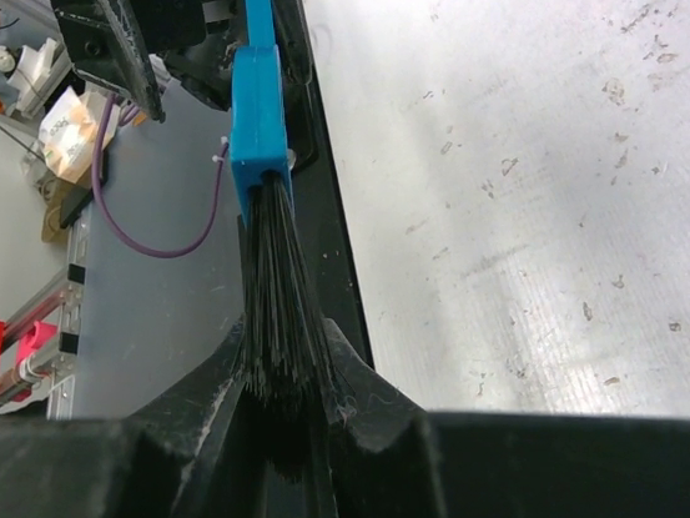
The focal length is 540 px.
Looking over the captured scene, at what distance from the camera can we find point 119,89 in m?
0.20

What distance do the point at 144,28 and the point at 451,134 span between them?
0.28 m

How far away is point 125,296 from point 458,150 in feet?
1.70

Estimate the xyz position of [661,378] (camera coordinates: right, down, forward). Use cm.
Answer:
(16.7, 6.3, 30.0)

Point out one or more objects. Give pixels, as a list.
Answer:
- bristles [277,300]

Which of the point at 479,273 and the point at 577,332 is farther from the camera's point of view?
the point at 479,273

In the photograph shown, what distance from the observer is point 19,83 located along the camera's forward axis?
1430 millimetres

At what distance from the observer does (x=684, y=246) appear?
1.028 ft

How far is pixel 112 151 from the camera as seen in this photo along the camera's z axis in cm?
94.8

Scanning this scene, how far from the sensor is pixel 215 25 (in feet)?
0.81

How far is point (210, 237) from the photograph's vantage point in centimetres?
63.5

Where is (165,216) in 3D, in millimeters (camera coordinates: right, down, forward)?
(-249, -59, 733)

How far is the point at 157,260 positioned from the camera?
709 mm

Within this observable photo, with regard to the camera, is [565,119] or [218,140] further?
[218,140]

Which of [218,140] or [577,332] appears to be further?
[218,140]

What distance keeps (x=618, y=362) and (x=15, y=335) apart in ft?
3.28

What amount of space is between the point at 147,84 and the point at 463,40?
14.43 inches

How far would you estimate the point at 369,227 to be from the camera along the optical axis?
0.47 meters
